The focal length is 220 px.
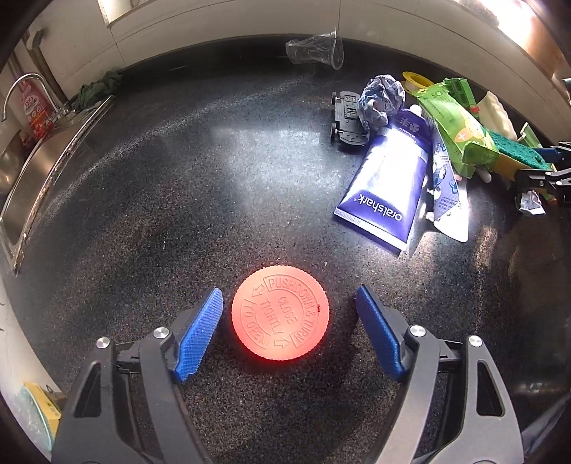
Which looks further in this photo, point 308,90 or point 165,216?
point 308,90

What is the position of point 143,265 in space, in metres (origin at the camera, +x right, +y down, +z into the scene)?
(-0.103, 0.025, 0.133)

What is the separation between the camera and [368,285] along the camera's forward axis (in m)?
0.124

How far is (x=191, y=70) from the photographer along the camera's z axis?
28.0cm

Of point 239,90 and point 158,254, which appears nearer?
point 158,254

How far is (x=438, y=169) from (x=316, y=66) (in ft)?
0.771

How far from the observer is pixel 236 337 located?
0.373ft

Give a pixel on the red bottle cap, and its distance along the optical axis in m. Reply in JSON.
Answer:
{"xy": [279, 312], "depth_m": 0.104}

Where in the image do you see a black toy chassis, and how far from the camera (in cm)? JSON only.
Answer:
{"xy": [347, 117], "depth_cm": 17.3}

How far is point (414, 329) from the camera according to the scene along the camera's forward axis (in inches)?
2.74

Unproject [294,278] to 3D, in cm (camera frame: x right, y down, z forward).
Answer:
(0.4, 2.4, 11.1)

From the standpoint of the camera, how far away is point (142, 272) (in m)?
0.131

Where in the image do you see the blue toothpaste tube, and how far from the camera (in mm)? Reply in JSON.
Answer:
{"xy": [388, 182], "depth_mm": 145}

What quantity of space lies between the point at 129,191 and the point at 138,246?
0.064 metres

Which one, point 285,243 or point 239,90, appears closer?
point 285,243

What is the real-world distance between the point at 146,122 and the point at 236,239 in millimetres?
221

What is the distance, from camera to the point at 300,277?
4.38 inches

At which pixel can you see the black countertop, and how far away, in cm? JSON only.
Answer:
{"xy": [161, 185], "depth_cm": 16.3}

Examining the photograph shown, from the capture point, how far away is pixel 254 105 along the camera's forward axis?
0.204 metres

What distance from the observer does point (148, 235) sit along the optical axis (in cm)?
14.4

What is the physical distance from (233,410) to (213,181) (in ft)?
0.527
